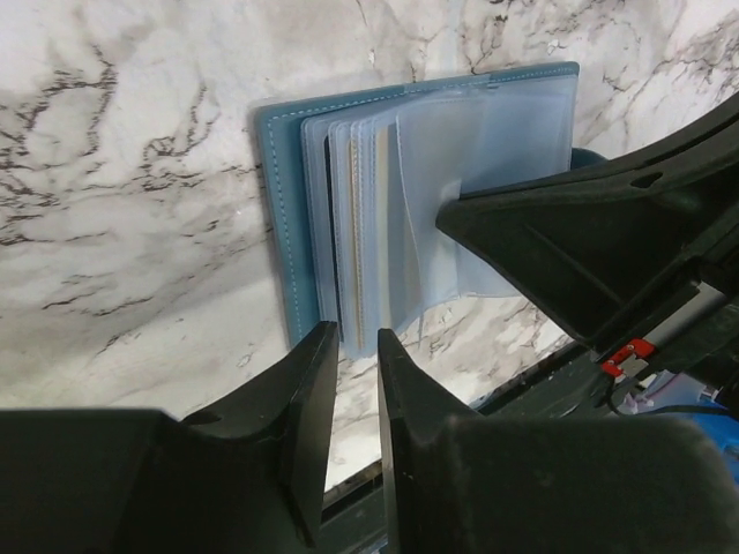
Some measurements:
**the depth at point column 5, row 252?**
about 12.2 cm

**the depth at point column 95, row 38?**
about 11.3 cm

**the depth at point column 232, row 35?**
about 13.0 cm

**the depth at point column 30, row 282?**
about 12.8 cm

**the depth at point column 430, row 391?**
about 9.0 cm

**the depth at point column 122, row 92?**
about 12.1 cm

